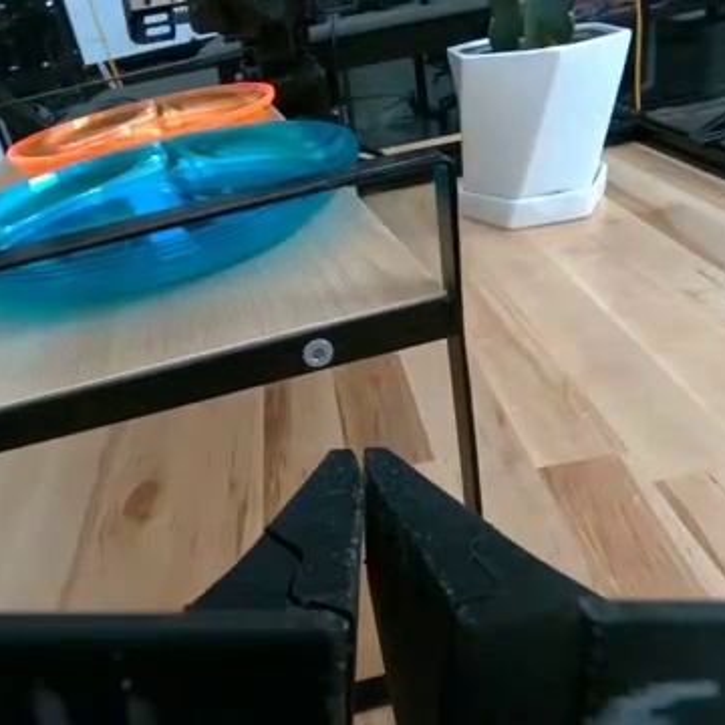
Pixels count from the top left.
(1) sideways and vertical correction to aim the gripper at the blue plate located at <238, 160>? Reply in plain English.
Solution: In the plane perpendicular to the gripper's axis, the tool must move to align with the blue plate located at <238, 160> by 3.4 cm to the left and 4.0 cm up.
(2) Is the orange plate located at <234, 103> beyond where the jaws end up after a 20 cm advance along their pointing direction? Reply YES or NO.
Solution: YES
(3) How far vertically does the orange plate located at <234, 103> sit from the gripper's forward line, in the gripper's own frame? Reply in plain English.
Solution: From the hand camera's perspective, the orange plate located at <234, 103> is offset from the gripper centerline by 6.4 cm up.
(4) find the forward offset of the blue plate located at <238, 160> from the fingertips along the tool axis
Reply in plain English.
Solution: Ignoring sideways offset, the blue plate located at <238, 160> is ahead of the fingertips along the approach axis by 16.7 cm.
(5) Sideways, where's the orange plate located at <234, 103> compared to the fingertips? Reply in plain English.
Solution: I need to move sideways to line up with the orange plate located at <234, 103>, and the move is 5.3 cm to the left.
